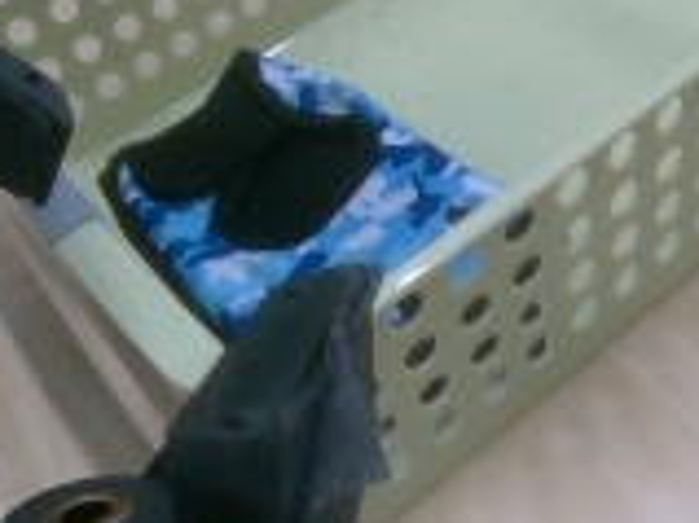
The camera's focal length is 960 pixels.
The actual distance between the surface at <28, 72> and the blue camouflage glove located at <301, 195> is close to 10.4 cm.
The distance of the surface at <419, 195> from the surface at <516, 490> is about 8.7 cm.
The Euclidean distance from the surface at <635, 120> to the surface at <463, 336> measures 5.8 cm.
